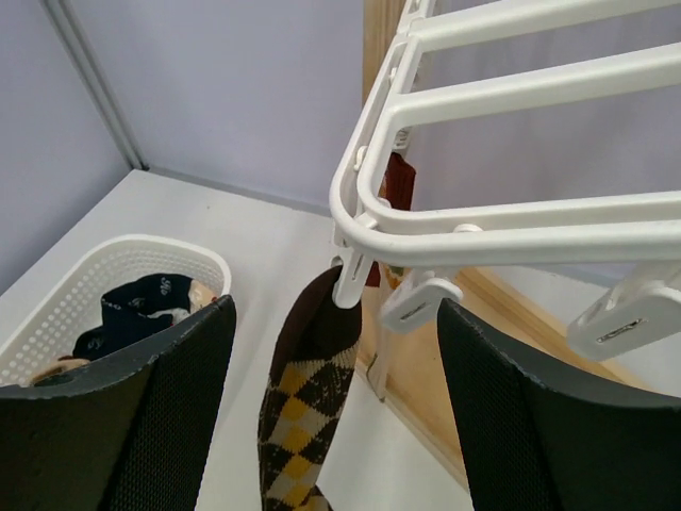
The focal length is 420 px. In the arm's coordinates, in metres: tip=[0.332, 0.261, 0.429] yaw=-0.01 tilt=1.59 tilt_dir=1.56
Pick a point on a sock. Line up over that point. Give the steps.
Sock: at (309, 393)
Going straight down, the gripper lands at: (342, 384)
Error right in the picture ≈ -0.016 m
Error up in the picture ≈ -0.005 m
Picture right, in the arm's axes = (cos(yaw), sin(yaw)) = (cos(-0.01), sin(-0.01)) = (1.000, -0.010)
Picture up, in the arm's axes = (-sin(yaw), cos(yaw)) = (0.010, 1.000)
Move = error right × picture right + error up × picture up = -0.016 × (1.000, -0.010) + (-0.005) × (0.010, 1.000) = (-0.016, -0.005) m
New position = tip + move = (0.332, 0.261) + (-0.016, -0.005) = (0.316, 0.256) m
Length of the move = √((-0.016)² + (-0.005)²) = 0.017 m
Already lined up (within 0.02 m)? 0.017 < 0.02, so yes
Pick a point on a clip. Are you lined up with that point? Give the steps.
Clip: at (351, 280)
Going straight down, the gripper lands at: (342, 384)
Error right in the picture ≈ 0.006 m
Error up in the picture ≈ 0.027 m
Picture right, in the arm's axes = (cos(yaw), sin(yaw)) = (cos(-0.01), sin(-0.01)) = (1.000, -0.010)
Picture up, in the arm's axes = (-sin(yaw), cos(yaw)) = (0.010, 1.000)
Move = error right × picture right + error up × picture up = 0.006 × (1.000, -0.010) + 0.027 × (0.010, 1.000) = (0.006, 0.027) m
New position = tip + move = (0.332, 0.261) + (0.006, 0.027) = (0.338, 0.288) m
Length of the move = √(0.006² + 0.027²) = 0.028 m
Lined up (within 0.02 m)? 0.028 ≥ 0.02, so no
